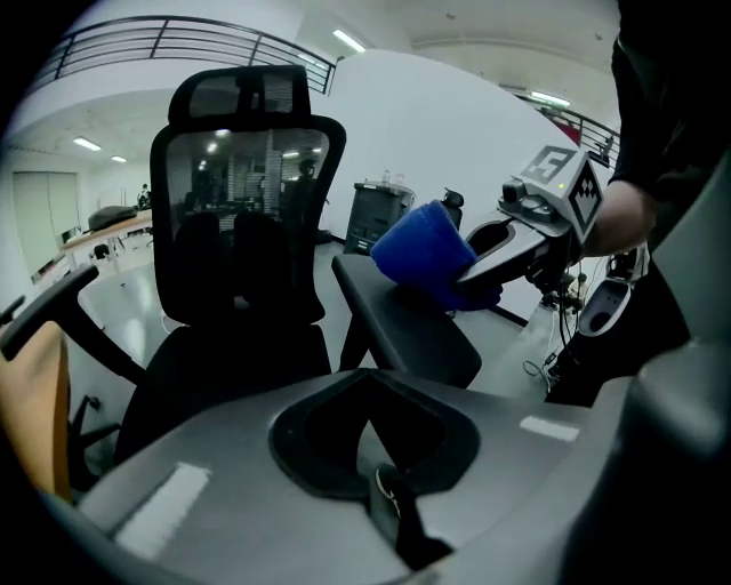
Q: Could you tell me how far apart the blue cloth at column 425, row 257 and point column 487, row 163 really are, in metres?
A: 2.200 meters.
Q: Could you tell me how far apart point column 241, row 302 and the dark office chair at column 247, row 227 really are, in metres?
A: 0.194 meters.
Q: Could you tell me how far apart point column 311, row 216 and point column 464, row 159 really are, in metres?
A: 2.101 meters.
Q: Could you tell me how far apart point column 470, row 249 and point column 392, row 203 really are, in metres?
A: 1.544 meters.
